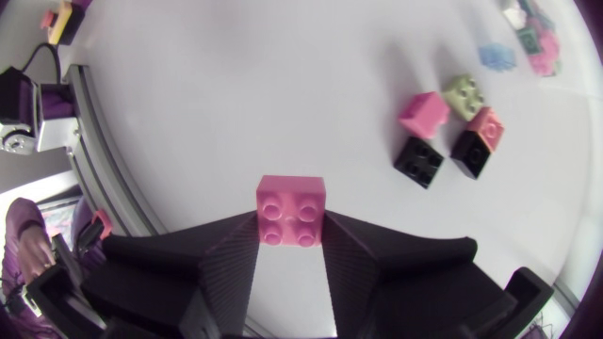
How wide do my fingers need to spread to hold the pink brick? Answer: 3.1 cm.
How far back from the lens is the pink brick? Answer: 9.4 cm.
